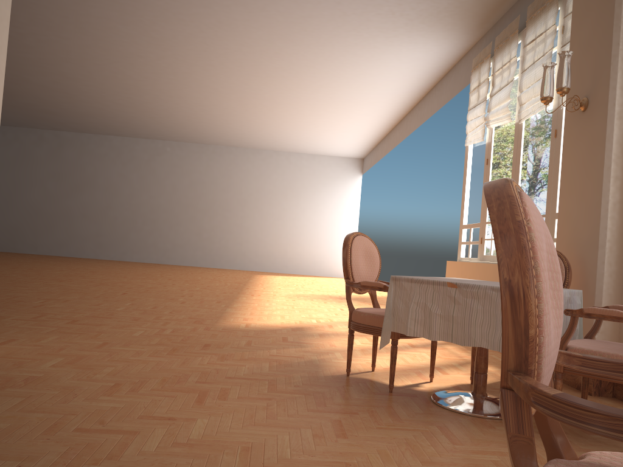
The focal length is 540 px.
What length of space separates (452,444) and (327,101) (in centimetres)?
995

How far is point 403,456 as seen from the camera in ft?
6.92

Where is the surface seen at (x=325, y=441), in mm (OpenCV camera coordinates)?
(56, 828, 2219)

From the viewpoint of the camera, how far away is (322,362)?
3.82 meters

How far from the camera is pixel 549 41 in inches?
210

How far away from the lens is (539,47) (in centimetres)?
556

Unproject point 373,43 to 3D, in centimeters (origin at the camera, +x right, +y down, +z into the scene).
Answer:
(95, -298, 818)

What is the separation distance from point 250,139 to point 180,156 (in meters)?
2.75

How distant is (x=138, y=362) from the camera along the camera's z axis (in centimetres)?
335

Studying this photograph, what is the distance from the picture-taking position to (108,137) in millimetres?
17380

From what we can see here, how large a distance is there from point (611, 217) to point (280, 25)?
227 inches

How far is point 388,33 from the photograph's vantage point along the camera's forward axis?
25.5 ft

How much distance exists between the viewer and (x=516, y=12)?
6.54m

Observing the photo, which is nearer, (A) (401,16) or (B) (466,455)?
(B) (466,455)

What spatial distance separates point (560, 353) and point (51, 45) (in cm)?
1039

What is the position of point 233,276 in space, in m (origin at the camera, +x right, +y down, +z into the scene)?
(-1.94, 0.92, 13.39)

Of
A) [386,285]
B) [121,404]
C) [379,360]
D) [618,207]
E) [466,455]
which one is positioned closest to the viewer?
[466,455]

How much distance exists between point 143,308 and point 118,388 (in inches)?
132

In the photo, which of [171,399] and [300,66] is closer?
[171,399]

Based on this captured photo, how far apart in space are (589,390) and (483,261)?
3320 millimetres

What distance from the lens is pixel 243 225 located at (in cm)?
1762

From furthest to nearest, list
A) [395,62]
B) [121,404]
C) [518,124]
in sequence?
[395,62] > [518,124] > [121,404]
